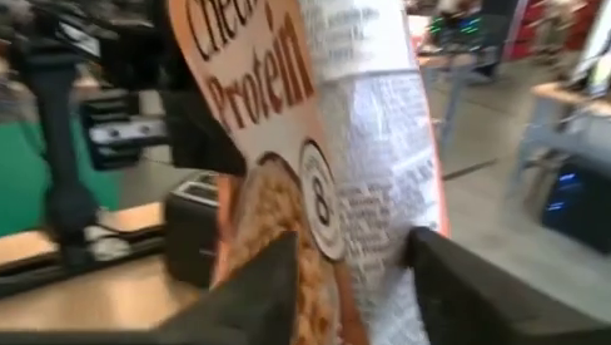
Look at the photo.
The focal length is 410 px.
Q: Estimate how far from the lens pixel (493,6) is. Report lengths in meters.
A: 4.50 m
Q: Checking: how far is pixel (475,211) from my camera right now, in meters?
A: 2.99 m
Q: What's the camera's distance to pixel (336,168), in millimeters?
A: 102 mm
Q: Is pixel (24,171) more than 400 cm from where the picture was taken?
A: No
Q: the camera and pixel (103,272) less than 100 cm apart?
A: Yes
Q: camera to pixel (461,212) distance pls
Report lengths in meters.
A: 2.95 m
